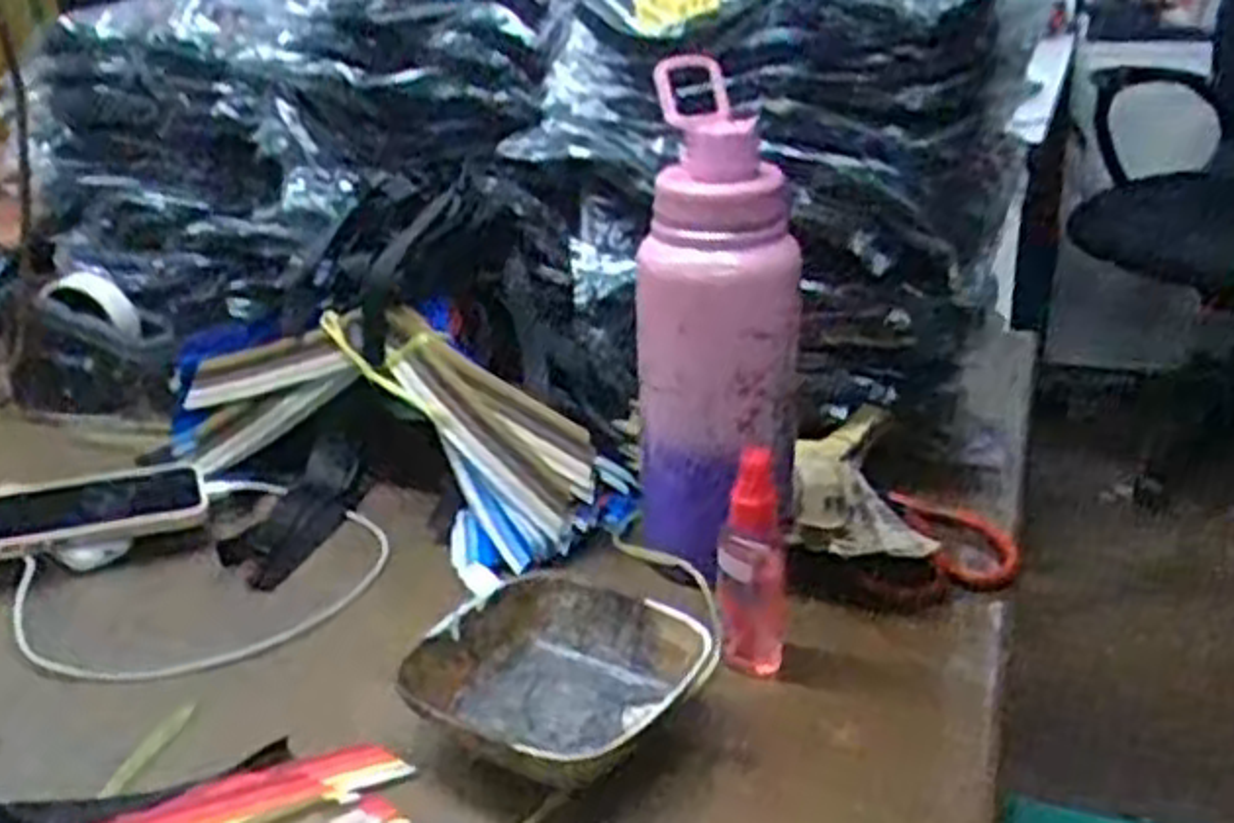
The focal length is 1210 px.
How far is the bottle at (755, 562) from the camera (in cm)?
61.1
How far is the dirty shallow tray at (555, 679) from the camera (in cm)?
58.5
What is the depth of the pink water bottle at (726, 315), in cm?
68.5
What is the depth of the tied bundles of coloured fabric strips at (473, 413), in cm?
81.9
